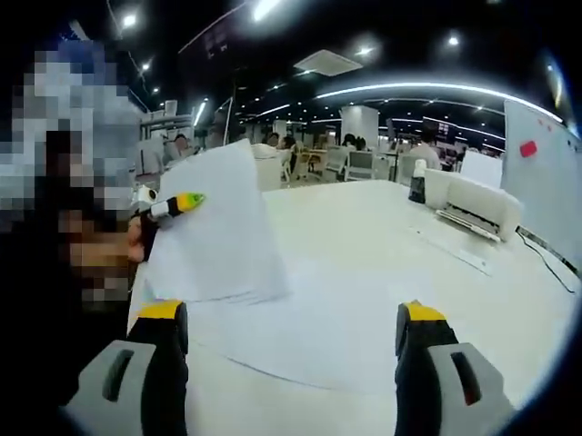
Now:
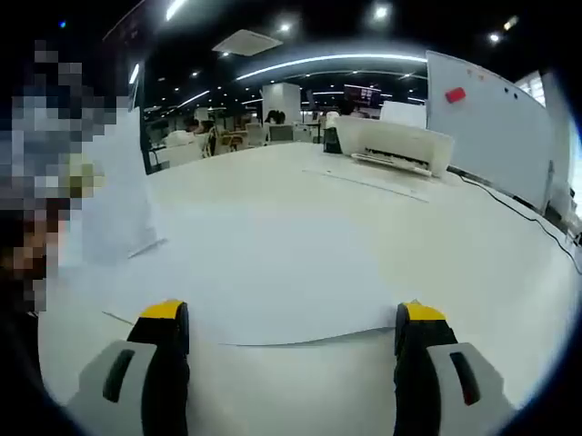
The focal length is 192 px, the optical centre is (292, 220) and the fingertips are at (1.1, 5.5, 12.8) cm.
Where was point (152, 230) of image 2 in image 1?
[279, 282]
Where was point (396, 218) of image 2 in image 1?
[467, 295]
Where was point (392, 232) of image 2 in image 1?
[463, 310]
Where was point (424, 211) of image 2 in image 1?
[488, 287]
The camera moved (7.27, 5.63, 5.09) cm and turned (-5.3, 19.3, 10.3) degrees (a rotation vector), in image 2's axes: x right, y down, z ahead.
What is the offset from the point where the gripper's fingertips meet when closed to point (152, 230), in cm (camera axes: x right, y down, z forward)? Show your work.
Same point in image 1: (279, 282)
Lens distortion: too large to triangulate
Estimated depth ≈ 17.8 cm
Right of the camera ≈ -16.1 cm
Down from the camera ≈ 1.1 cm
From the fingertips = (right, down, depth) - fingertips = (-16.1, 1.1, 17.8) - (1.1, 5.5, 12.8) = (-17.2, -4.4, 5.0) cm
Would closing now pinch that exact spot? no
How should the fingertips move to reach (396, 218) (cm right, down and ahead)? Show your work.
Same point in image 1: (467, 295)
Lens distortion: too large to triangulate
Estimated depth ≈ 23.3 cm
Right of the camera ≈ 14.1 cm
Down from the camera ≈ -0.3 cm
From the fingertips = (right, down, depth) - fingertips = (14.1, -0.3, 23.3) - (1.1, 5.5, 12.8) = (13.0, -5.8, 10.5) cm
Would closing now pinch that exact spot? no
